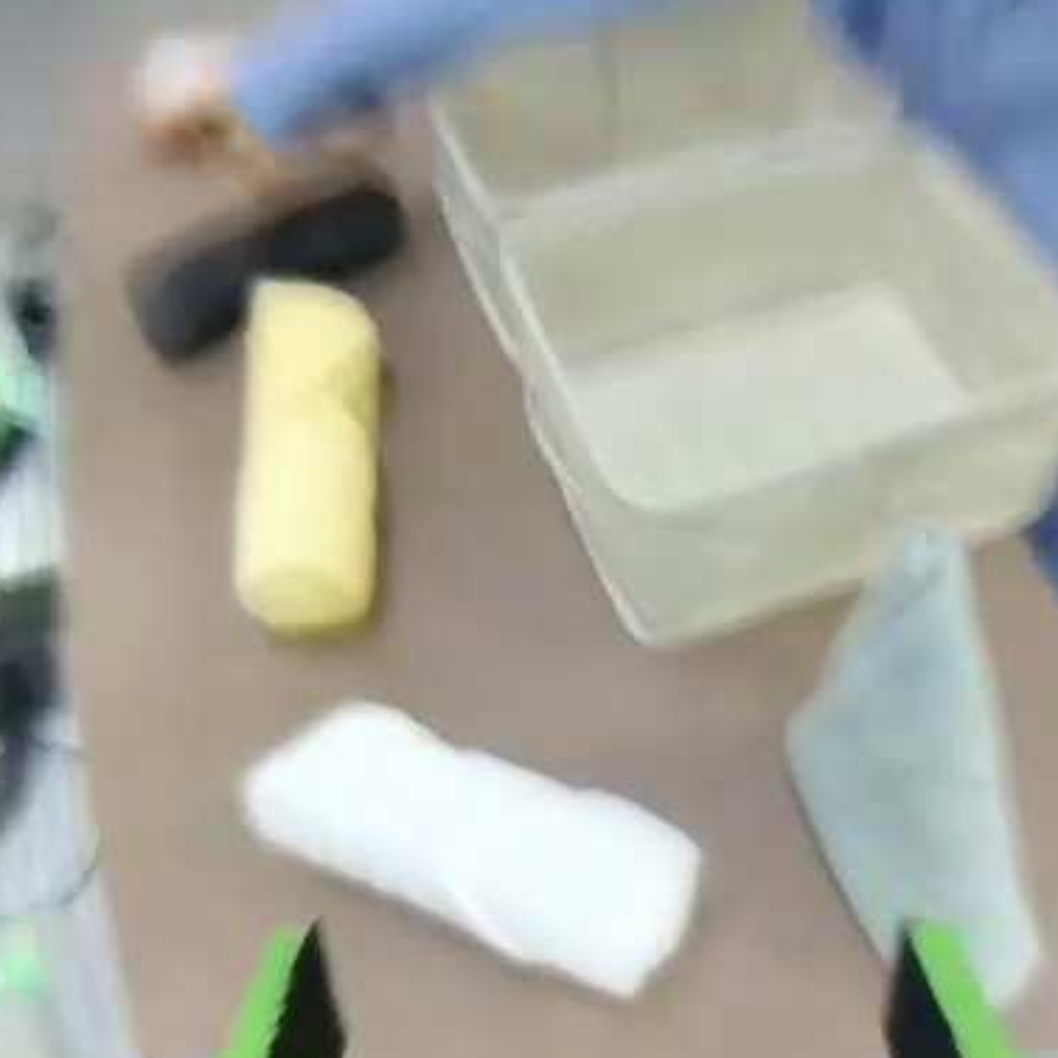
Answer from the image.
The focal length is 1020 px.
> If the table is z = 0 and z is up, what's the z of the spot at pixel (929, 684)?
~6.6 inches
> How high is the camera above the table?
~21.2 inches
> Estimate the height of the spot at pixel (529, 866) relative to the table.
~3.0 inches
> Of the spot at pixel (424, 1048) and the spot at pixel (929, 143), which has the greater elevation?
The spot at pixel (929, 143)
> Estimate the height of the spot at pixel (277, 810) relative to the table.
~2.8 inches
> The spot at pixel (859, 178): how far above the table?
~4.2 inches
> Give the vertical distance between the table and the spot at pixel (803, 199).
~3.8 inches
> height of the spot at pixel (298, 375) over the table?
~3.1 inches
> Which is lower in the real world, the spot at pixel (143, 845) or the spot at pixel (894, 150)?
The spot at pixel (143, 845)
